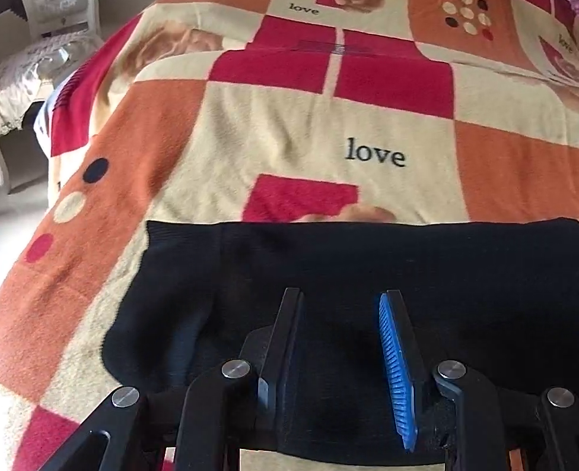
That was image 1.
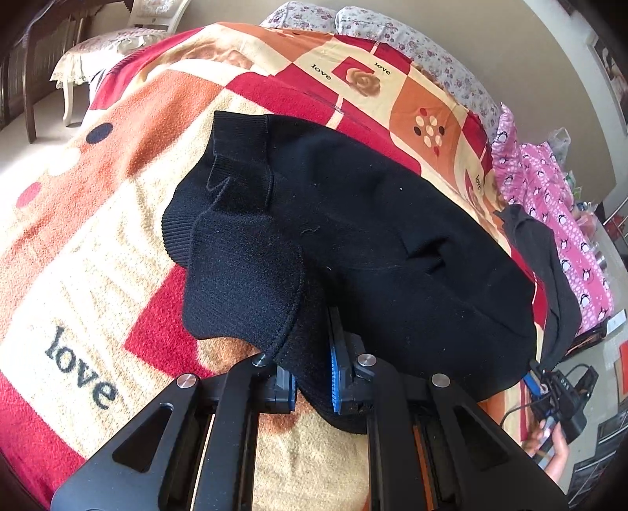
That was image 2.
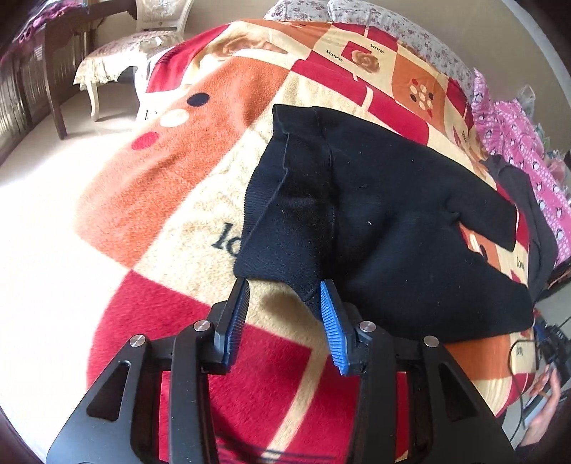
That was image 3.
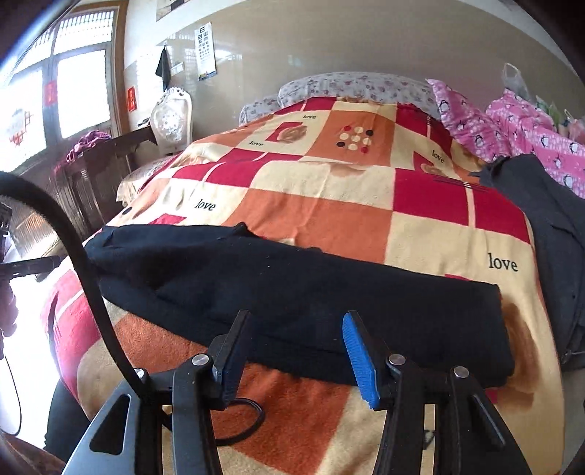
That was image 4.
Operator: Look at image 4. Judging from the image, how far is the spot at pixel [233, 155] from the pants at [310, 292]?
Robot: roughly 61.9 centimetres
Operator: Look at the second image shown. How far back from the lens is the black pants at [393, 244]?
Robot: roughly 19.4 centimetres
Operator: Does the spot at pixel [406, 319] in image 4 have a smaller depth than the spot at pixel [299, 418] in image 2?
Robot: no
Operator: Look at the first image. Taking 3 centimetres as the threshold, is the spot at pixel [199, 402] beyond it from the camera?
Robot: yes
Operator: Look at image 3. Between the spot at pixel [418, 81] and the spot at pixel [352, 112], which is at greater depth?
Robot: the spot at pixel [418, 81]
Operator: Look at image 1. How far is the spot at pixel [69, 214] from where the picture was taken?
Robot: roughly 28.2 centimetres
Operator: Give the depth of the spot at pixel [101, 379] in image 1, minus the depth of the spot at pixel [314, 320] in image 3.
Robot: 4.6 centimetres
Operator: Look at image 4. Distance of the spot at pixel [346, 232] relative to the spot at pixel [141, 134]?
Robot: roughly 186.9 centimetres
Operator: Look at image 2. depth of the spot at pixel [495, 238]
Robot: roughly 31.1 centimetres
